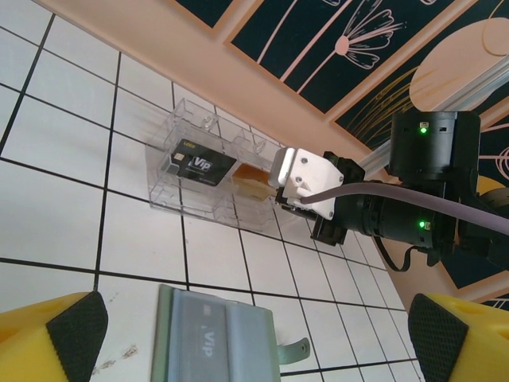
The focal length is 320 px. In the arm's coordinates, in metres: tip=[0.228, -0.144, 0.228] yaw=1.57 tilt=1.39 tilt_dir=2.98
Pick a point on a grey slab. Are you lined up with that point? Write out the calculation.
Grey slab: at (219, 338)
Where the gripper would land if it went straight down: below the picture
Error right in the picture ≈ 0.135 m
Error up in the picture ≈ 0.102 m
Picture right, in the arm's axes = (cos(yaw), sin(yaw)) = (cos(1.57), sin(1.57)) = (0.001, 1.000)
Picture up, in the arm's axes = (-sin(yaw), cos(yaw)) = (-1.000, 0.001)
Move = error right × picture right + error up × picture up = 0.135 × (0.001, 1.000) + 0.102 × (-1.000, 0.001) = (-0.102, 0.135) m
Goal = tip + move = (0.228, -0.144) + (-0.102, 0.135) = (0.126, -0.009) m
Distance to move = √((-0.102)² + 0.135²) = 0.169 m
Lined up (within 0.02 m)? 0.169 ≥ 0.02, so no
